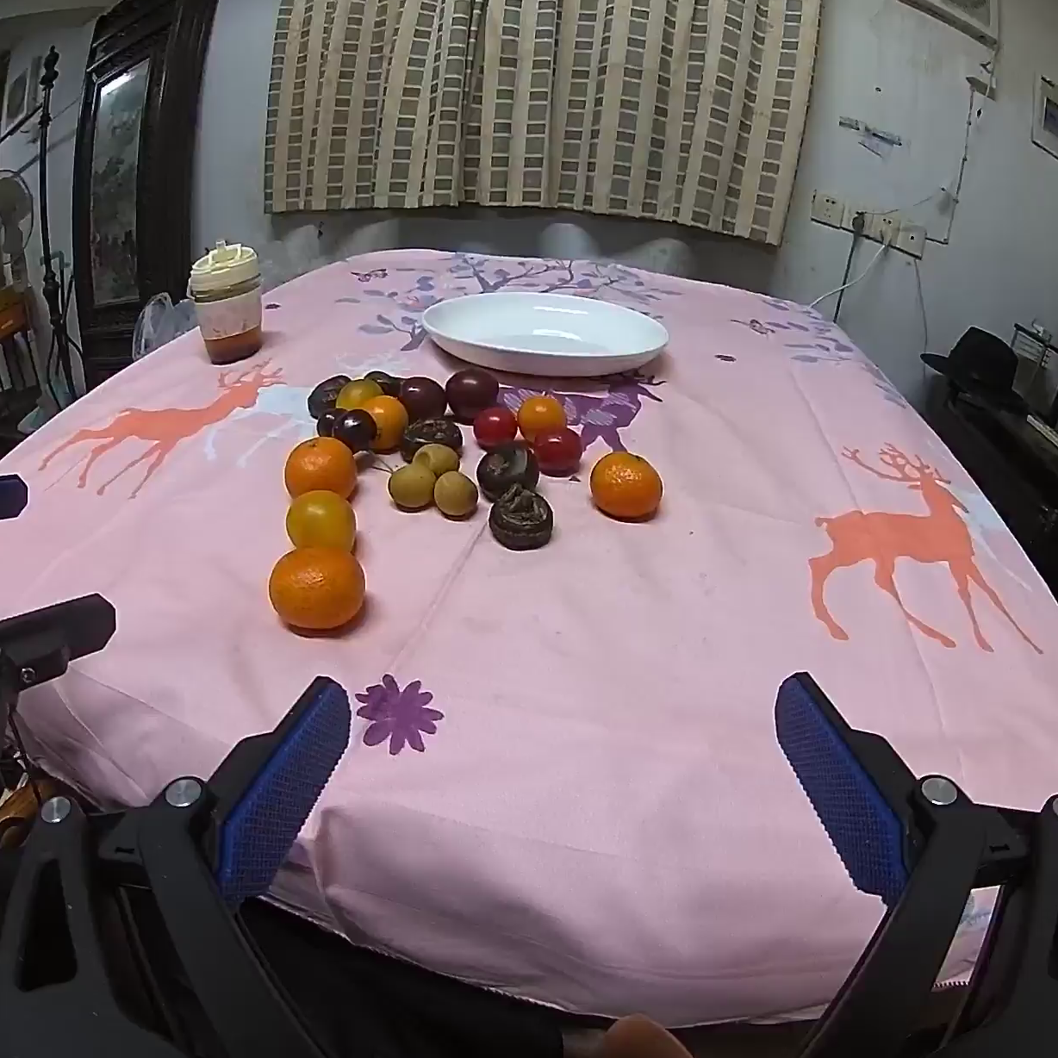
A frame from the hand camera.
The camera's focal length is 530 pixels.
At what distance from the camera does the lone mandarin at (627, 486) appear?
The camera sees the lone mandarin at (627, 486) at a depth of 30.0 cm.
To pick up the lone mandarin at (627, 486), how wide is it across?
A gripper closing on the lone mandarin at (627, 486) needs an opening of about 4.3 cm.
